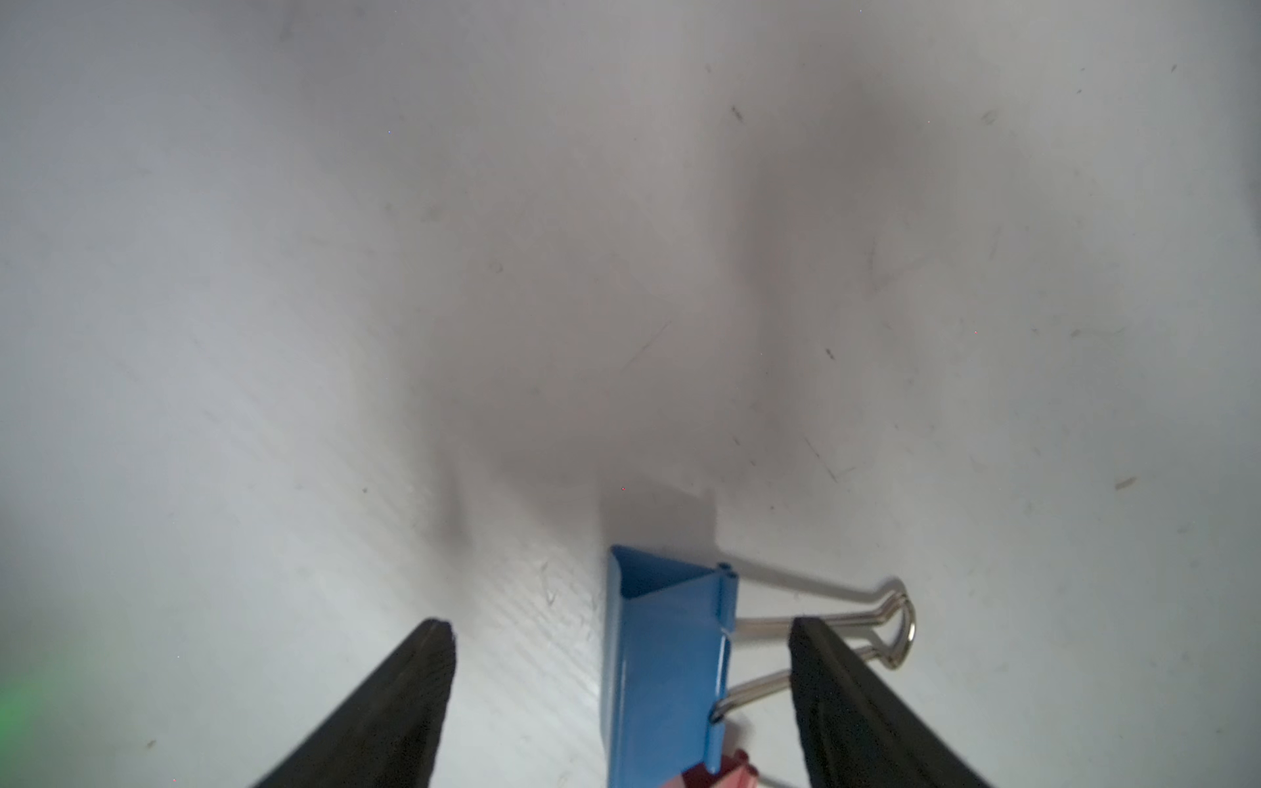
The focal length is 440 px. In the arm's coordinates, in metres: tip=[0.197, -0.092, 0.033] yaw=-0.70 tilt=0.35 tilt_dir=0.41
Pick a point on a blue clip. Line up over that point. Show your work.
Blue clip: pixel (672, 600)
Spot straight below the gripper: (619, 618)
Offset right in the picture ≈ 0.013 m
Offset up in the picture ≈ 0.002 m
Picture right, in the arm's axes = (cos(yaw), sin(yaw)) = (cos(-0.70), sin(-0.70)) = (0.765, -0.644)
Picture up, in the arm's axes = (-sin(yaw), cos(yaw)) = (0.644, 0.765)
Move = offset right × picture right + offset up × picture up = 0.013 × (0.765, -0.644) + 0.002 × (0.644, 0.765) = (0.011, -0.007) m
Goal = tip + move = (0.197, -0.092) + (0.011, -0.007) = (0.208, -0.099) m
Length of the move = √(0.011² + (-0.007)²) = 0.013 m
Lined up to begin with (within 0.02 m)? 0.013 < 0.02, so yes
